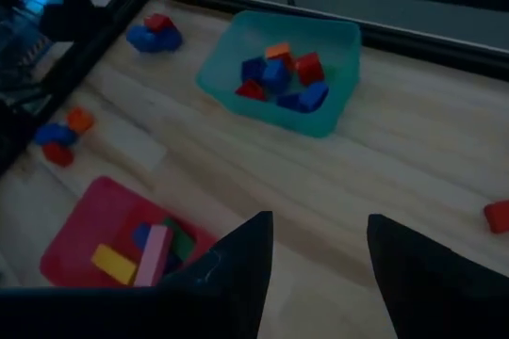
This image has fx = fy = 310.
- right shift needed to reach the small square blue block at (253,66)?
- No.
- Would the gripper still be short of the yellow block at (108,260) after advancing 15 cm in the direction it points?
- Yes.
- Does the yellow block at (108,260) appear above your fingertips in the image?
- No.
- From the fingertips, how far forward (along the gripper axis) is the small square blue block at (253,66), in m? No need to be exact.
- 0.35 m.
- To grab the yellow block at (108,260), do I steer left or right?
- Left.
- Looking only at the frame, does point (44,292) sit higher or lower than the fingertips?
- Lower.
